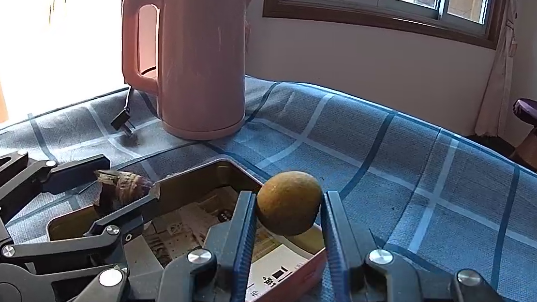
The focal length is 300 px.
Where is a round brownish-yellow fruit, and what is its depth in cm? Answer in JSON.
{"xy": [290, 202], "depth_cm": 10.9}
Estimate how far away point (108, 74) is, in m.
1.042
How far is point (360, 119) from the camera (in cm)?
42.9
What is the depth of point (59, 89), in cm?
96.8
